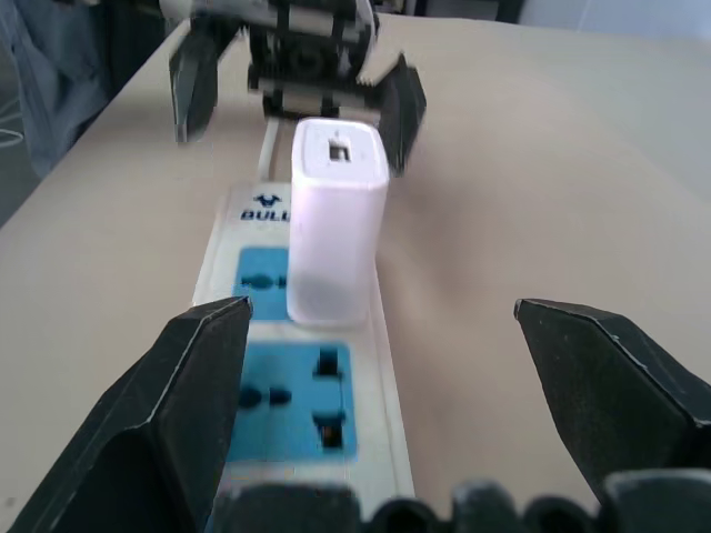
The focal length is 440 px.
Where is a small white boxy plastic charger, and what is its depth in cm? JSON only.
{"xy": [339, 161], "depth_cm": 11.1}
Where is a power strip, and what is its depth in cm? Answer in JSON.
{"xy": [363, 458], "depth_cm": 10.1}
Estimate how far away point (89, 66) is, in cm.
89.6
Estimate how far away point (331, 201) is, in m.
0.105
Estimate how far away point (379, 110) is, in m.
0.205
